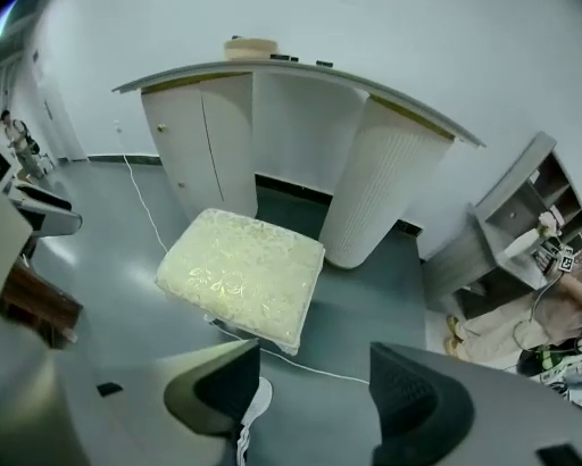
* **straight-line distance the stool near x=244, y=272 to the surface at x=243, y=322:** 0.10 m
* **which farther the stool near x=244, y=272 vs the surface at x=333, y=223:** The surface at x=333, y=223
* **the surface at x=258, y=306 depth value:** 0.31 m
* **camera range to the surface at x=192, y=286:** 0.32 m
* **the surface at x=243, y=322 distance from lens:** 0.29 m
* **nearer the camera, the surface at x=301, y=252 or the surface at x=275, y=304:** The surface at x=275, y=304
